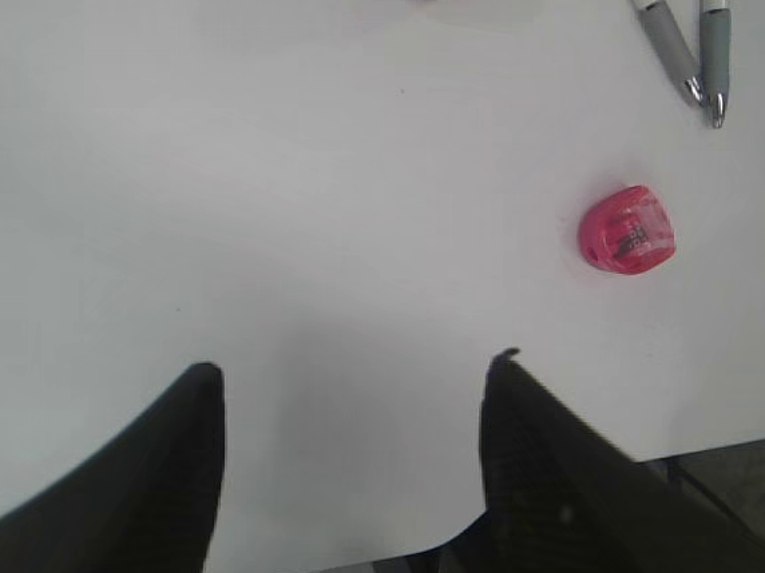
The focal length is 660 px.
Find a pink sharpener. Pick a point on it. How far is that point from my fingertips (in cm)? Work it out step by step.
Where the fingertips would meet: at (354, 408), depth ≈ 12.0 cm
Pink sharpener: at (627, 229), depth ≈ 31.0 cm
Ahead = object depth - fingertip depth = 31.0 - 12.0 = 19.0 cm
Right of the fingertips ≈ 13.2 cm
Down from the fingertips ≈ -3.5 cm
Straight-line distance = sqrt(ahead^2 + right^2 + down^2) = sqrt(19.0^2 + 13.2^2 + (-3.5)^2) = 23.4 cm
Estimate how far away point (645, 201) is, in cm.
31.2
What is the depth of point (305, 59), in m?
0.298
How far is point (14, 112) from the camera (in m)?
0.280
